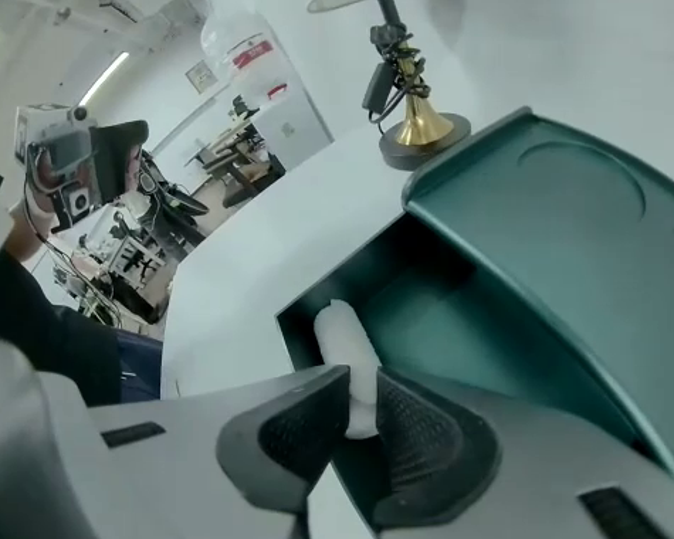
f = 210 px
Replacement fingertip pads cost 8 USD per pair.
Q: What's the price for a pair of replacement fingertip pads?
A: 8 USD
Q: What distance is there between pixel (413, 185) and pixel (284, 236) in cm? Tell me briefly.
A: About 22.9 centimeters, straight-line.
Q: Would you say pixel (406, 170) or the white roll at pixel (339, 335) is farther from the camera? Answer in a sentence.
A: I think pixel (406, 170).
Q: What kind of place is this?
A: It looks like a cluttered indoor workspace or lab with white walls.
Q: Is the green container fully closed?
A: No, it's open.
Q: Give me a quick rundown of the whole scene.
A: A gripper with dark textured fingertips is closing around a white, rounded cylindrical item at an open green container on a white table. A lamp-like stand with a brass-coloured cone and a dark round base is nearby. Behind it is a cluttered room with a person at the left holding a device with cables.
Q: Distance from pixel (406, 170) to the white roll at pixel (339, 335) in cm? Tell me briefly.
A: Close to 23.1 centimeters.
Q: How far is pixel (284, 236) from where the picture was taken in cm? Tell me briefly.
A: About 31.1 centimeters.
